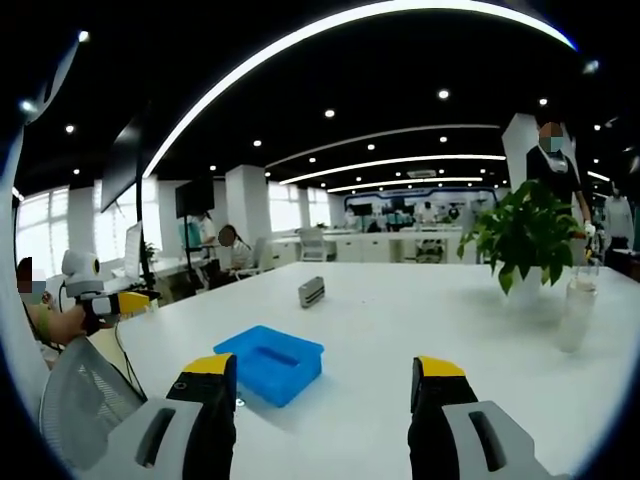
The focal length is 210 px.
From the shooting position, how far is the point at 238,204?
4.00 m

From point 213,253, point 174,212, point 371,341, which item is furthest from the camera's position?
point 174,212

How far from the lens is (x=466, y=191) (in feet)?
13.64

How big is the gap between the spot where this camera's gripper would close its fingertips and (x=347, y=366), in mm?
250

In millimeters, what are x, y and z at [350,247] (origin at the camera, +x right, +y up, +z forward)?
(388, 118, 2949)

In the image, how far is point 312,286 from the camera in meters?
0.64

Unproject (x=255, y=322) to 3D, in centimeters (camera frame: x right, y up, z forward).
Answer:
(-18.4, -18.2, 53.6)

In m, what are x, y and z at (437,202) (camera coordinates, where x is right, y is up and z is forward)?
(2.859, 1.335, 4.593)

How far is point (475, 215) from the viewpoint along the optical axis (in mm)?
2571

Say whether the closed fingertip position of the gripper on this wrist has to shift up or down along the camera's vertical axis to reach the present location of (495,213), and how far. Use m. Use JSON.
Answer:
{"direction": "up", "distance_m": 0.171}

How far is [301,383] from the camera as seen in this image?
27.3cm

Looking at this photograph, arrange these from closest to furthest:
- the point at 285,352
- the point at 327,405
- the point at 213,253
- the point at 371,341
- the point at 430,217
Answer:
the point at 327,405, the point at 285,352, the point at 371,341, the point at 213,253, the point at 430,217

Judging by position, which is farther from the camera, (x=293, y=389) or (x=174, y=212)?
(x=174, y=212)

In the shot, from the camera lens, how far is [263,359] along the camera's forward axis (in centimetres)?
36.1

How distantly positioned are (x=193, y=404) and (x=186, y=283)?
2.69m

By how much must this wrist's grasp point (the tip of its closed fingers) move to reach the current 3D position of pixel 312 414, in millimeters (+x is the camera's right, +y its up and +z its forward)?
(-18, -153, 101)

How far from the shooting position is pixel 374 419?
20.6 centimetres

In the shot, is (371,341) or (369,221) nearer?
(371,341)

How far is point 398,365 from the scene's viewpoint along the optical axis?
312 millimetres

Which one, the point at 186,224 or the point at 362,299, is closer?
the point at 362,299

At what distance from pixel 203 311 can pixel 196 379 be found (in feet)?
2.04

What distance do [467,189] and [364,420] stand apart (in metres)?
5.59

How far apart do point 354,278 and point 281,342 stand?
0.58 m

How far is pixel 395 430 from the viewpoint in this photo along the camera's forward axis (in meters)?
0.18

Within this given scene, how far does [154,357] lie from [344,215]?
5669 mm

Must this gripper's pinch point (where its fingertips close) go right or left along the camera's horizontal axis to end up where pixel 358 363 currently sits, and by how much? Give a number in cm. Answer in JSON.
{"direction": "right", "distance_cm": 5.9}

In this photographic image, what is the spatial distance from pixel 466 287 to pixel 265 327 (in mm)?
655
